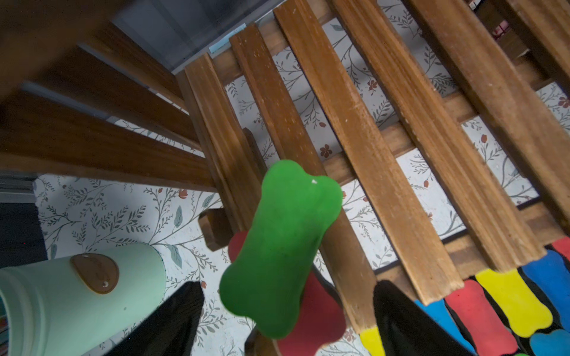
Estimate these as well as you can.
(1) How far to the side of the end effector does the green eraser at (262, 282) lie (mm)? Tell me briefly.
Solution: About 10 mm left.
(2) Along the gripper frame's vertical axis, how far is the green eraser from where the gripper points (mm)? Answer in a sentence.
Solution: It's 11 mm up.
